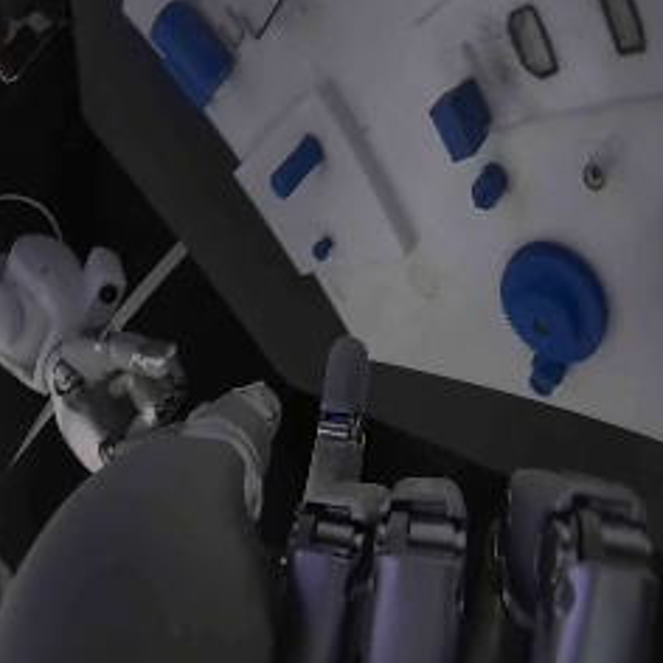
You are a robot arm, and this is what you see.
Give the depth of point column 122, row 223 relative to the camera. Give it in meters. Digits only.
1.34
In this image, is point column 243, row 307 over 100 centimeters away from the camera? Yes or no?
no
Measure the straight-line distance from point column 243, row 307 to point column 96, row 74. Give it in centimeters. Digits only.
40
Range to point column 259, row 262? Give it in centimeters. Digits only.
53
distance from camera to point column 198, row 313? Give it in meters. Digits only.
1.52
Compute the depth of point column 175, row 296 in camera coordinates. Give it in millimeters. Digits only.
1544
